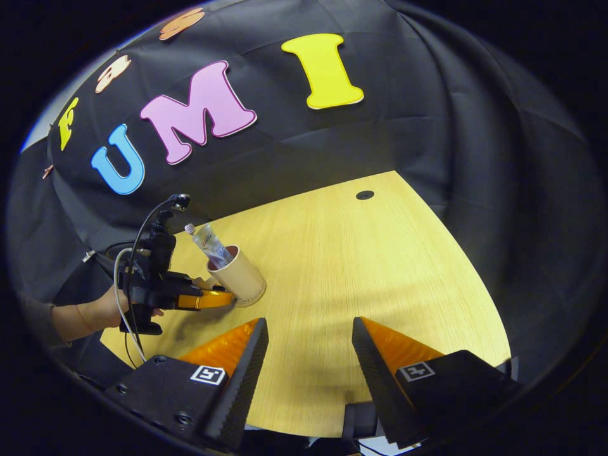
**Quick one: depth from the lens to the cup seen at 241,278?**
approximately 13 inches

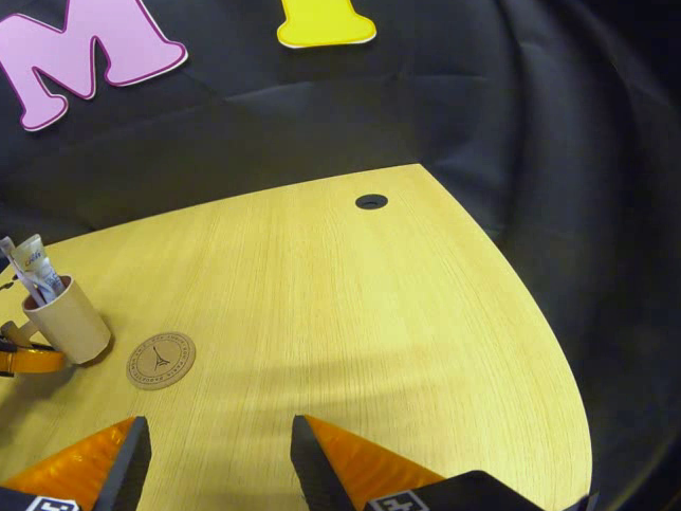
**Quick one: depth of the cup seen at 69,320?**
approximately 11 inches

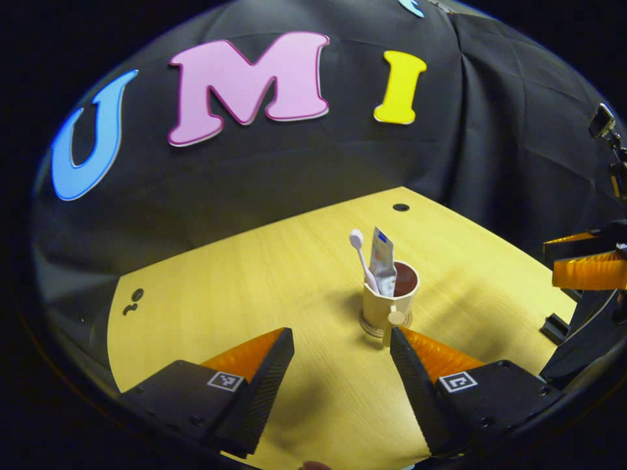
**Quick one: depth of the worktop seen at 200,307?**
approximately 15 inches

